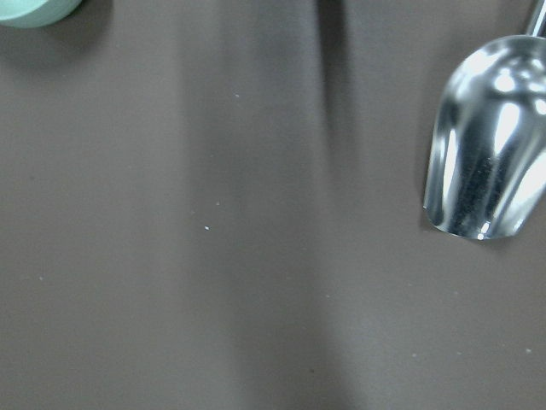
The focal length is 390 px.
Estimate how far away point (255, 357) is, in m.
0.335
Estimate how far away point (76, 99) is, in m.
0.365
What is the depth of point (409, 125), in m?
0.321
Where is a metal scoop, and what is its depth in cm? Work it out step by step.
Pixel: (486, 181)
Opposite edges: (485, 45), (485, 238)
Size in the image = 238 - 45 = 193 px
Actual size ≈ 14.2 cm
Depth = focal length × actual size / size in the image = 390 × 14.2 / 193 = 28.7 cm
